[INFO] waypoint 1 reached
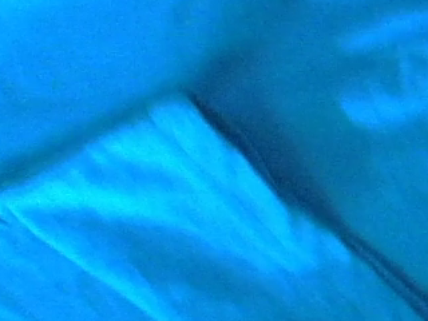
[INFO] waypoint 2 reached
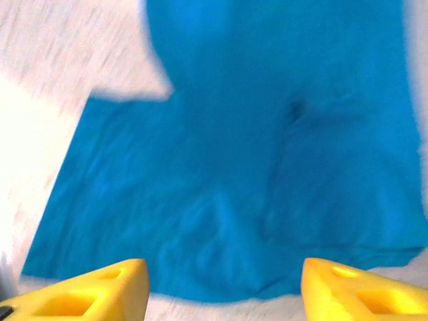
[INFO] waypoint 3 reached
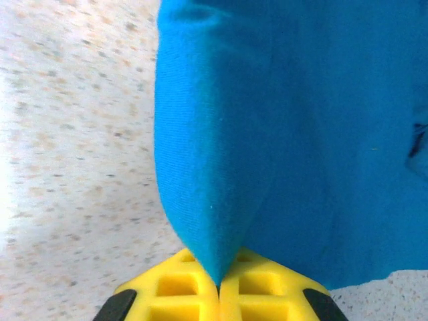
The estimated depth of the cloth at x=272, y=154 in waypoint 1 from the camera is 17cm.
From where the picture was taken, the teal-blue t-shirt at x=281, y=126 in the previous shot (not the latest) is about 32cm away.
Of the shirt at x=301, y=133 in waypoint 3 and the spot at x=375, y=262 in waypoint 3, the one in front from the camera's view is the shirt at x=301, y=133 in waypoint 3.
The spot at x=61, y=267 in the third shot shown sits 14cm from the camera.
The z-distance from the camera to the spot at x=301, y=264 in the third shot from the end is 16cm.
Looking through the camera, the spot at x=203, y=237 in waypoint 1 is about 17cm away.
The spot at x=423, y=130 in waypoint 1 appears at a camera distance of 15cm.
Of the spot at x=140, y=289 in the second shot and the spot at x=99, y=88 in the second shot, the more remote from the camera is the spot at x=99, y=88 in the second shot.
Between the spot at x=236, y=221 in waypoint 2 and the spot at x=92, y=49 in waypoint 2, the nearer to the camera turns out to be the spot at x=92, y=49 in waypoint 2.
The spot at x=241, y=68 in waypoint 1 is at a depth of 18cm.
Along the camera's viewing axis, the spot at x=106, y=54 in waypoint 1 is 20cm out.
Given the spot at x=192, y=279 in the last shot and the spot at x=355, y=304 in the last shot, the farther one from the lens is the spot at x=355, y=304 in the last shot.
